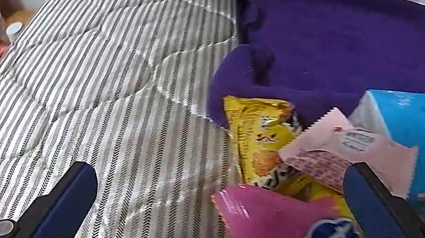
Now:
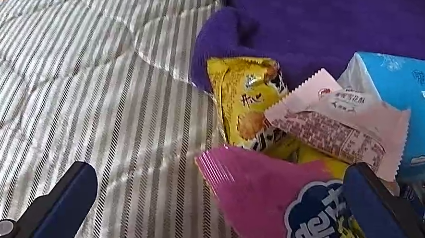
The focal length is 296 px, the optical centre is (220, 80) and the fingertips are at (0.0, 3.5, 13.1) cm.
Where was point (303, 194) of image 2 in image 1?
[313, 231]
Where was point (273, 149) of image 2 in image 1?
[286, 185]
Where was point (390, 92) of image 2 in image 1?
[399, 130]
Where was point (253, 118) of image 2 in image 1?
[267, 156]
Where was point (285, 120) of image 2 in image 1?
[298, 159]
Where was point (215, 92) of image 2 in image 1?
[232, 129]
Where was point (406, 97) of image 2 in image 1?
[414, 134]
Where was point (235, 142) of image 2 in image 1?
[250, 178]
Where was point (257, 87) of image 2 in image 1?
[272, 127]
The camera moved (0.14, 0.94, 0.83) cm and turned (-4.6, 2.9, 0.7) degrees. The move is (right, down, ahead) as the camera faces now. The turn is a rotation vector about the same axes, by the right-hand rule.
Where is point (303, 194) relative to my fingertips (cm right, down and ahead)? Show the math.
Same point in image 1: (313, 231)
Lens distortion: too large to triangulate
Depth ≈ 11.0 cm
Right of the camera ≈ 3.4 cm
Down from the camera ≈ 4.6 cm
Offset = (right, down, depth) - fingertips = (3.4, 4.6, 11.0) - (0.0, 3.5, 13.1) = (3.4, 1.1, -2.1) cm
If I closed now, would that point be between the fingertips? maybe
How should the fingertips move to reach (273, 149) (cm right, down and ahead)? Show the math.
Same point in image 1: (286, 185)
Lens distortion: small
Corrected for the turn = (286, 185) rotated by (4.6, -2.9, -0.7) degrees = (270, 157)
Shift in y = 157 - 149 = 8 px, too small to triangulate
Depth ≈ 17.6 cm
Right of the camera = (x - centre x) · depth / focal length = (273 - 220) · 17.6 / 296 = 3.2 cm
Down from the camera = (y - centre y) · depth / focal length = (149 - 80) · 17.6 / 296 = 4.1 cm
Offset = (right, down, depth) - fingertips = (3.2, 4.1, 17.6) - (0.0, 3.5, 13.1) = (3.2, 0.6, 4.5) cm
If I closed now, would that point be between the fingertips? no
